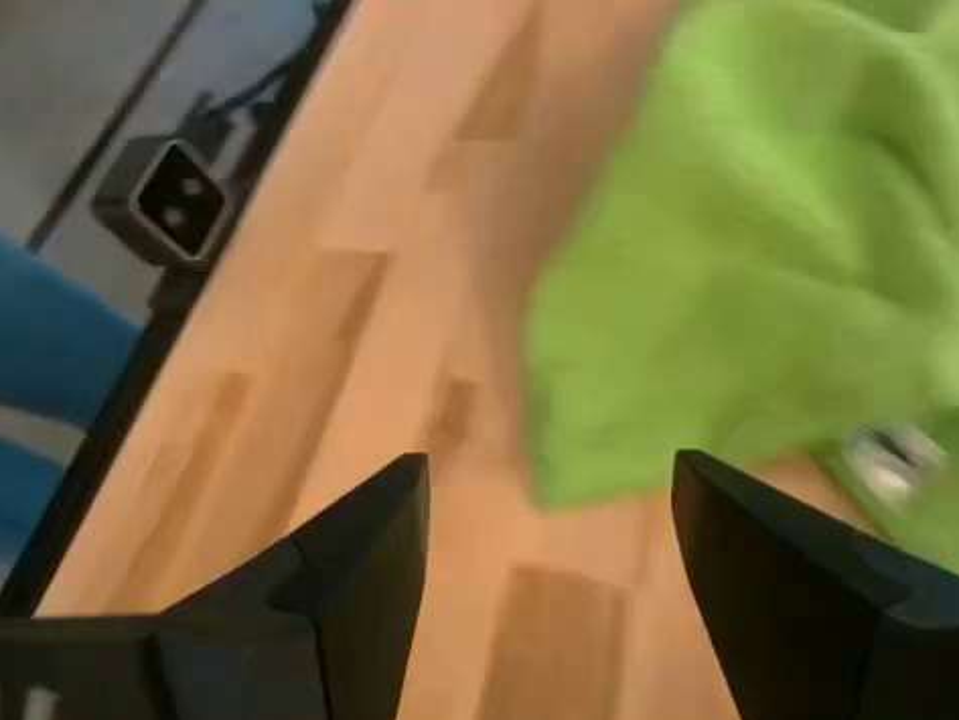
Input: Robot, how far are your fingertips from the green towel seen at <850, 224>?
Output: 15.3 centimetres
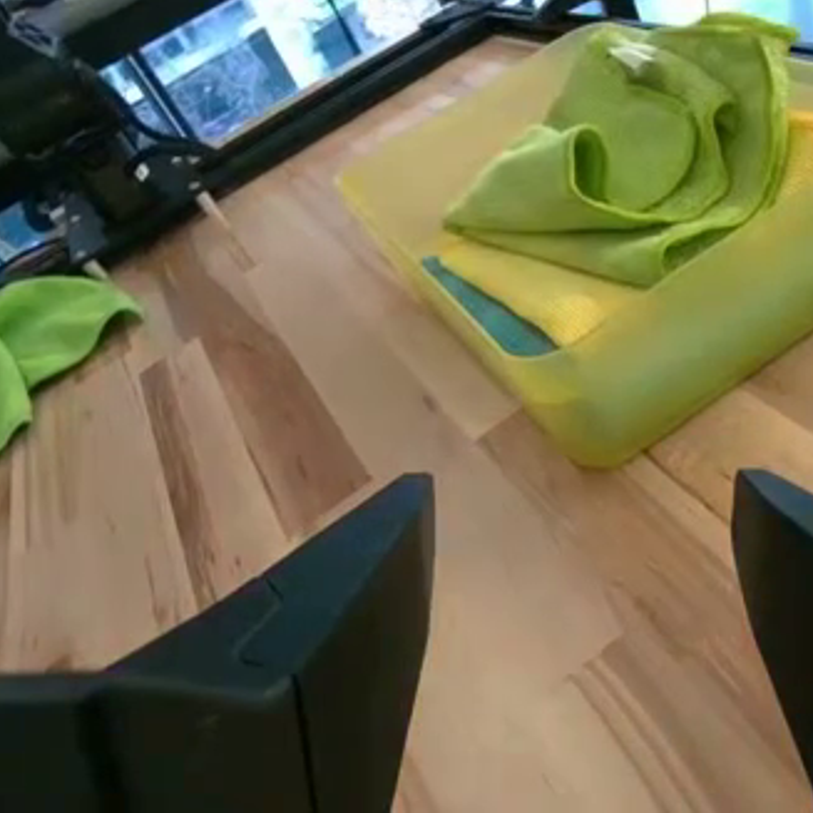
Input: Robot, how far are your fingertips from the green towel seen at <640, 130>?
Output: 29.1 centimetres
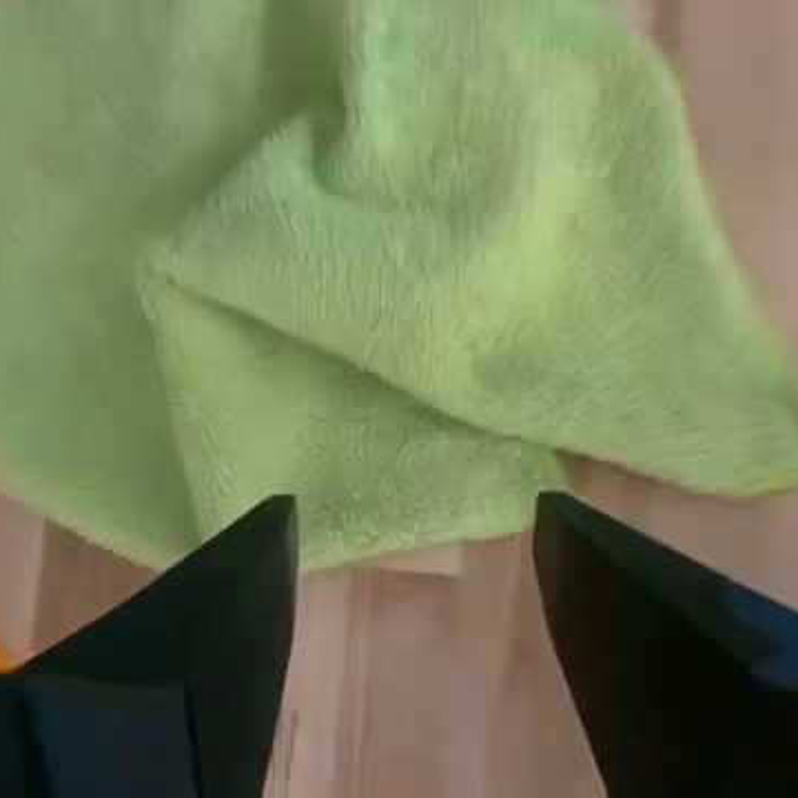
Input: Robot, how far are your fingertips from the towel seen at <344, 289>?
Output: 10.9 centimetres
